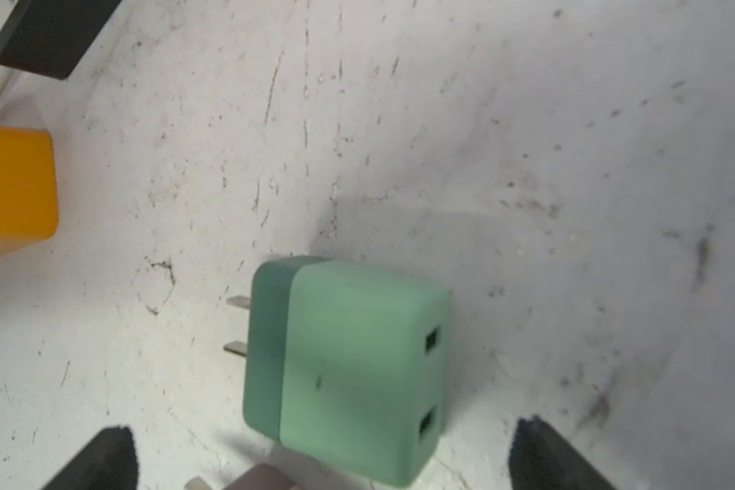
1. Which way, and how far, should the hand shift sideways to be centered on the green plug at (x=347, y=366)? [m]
right 0.008 meters
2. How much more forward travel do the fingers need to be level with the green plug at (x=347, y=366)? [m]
0.017 meters
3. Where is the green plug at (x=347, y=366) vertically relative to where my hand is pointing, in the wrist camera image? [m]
up 0.002 meters
